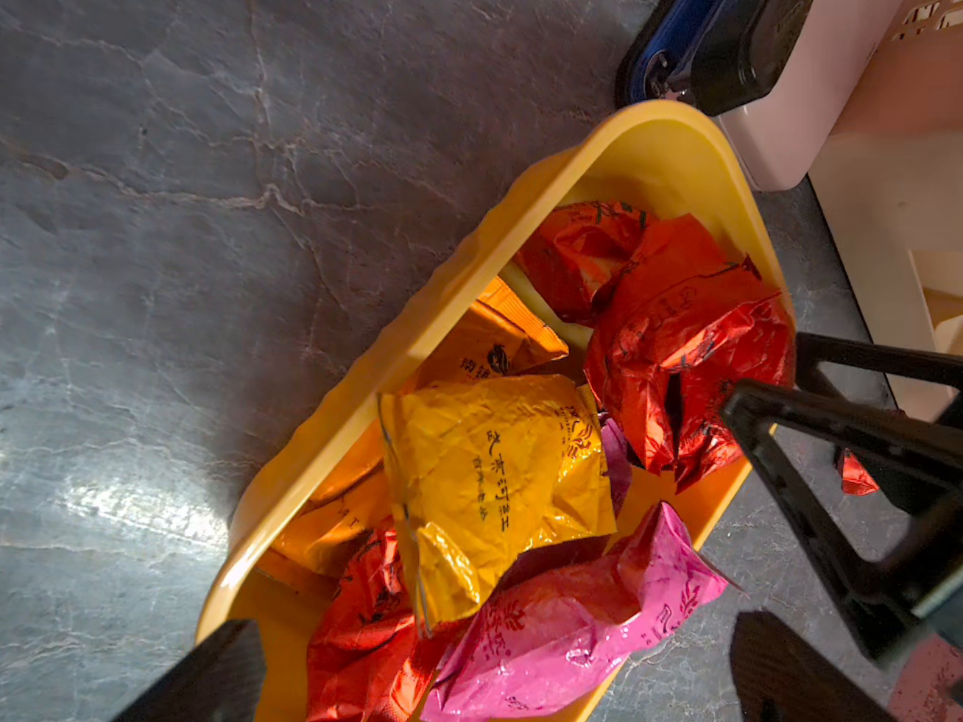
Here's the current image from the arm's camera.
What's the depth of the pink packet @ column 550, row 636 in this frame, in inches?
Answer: around 6.7 in
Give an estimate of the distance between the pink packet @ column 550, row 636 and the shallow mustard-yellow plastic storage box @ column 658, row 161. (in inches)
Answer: around 6.7 in
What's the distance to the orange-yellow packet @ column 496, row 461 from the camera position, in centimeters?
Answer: around 14.1 cm
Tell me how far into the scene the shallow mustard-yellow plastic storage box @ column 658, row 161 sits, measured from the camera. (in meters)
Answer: around 0.193 m
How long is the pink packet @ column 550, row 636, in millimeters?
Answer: around 113 mm
